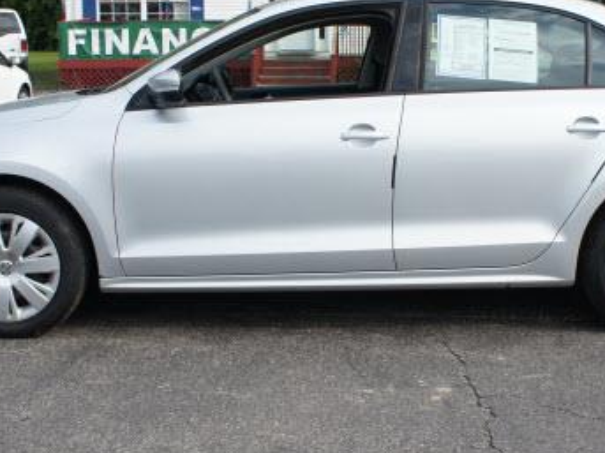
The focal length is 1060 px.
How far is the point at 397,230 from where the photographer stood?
16.3 feet

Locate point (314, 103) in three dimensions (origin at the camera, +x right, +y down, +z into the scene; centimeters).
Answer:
(6, -58, 503)

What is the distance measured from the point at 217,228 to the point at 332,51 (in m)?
1.87

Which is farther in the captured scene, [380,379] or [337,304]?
[337,304]

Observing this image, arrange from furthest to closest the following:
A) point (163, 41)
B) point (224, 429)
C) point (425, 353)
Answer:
point (163, 41) > point (425, 353) > point (224, 429)

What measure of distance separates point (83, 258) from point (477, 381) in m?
1.93

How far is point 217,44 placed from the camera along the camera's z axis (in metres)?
5.12

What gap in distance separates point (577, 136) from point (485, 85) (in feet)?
1.64

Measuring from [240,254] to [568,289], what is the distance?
214 centimetres

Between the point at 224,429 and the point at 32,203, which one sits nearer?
the point at 224,429

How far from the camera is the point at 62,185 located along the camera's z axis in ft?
16.4

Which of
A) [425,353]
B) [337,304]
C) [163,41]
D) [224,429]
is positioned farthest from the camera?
[163,41]

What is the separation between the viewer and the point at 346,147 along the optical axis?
492 cm

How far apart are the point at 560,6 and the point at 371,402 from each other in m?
2.23

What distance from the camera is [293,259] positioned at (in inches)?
197

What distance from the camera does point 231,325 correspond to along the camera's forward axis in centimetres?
542

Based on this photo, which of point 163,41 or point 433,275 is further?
point 163,41

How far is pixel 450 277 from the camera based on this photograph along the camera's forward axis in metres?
5.03

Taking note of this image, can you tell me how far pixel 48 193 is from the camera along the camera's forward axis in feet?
16.7

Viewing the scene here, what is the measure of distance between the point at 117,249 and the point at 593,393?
225 cm

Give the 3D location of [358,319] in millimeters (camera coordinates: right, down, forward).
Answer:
(290, 478, 5460)

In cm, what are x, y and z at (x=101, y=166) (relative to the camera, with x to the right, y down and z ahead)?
(-93, -28, 500)

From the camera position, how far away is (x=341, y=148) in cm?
492
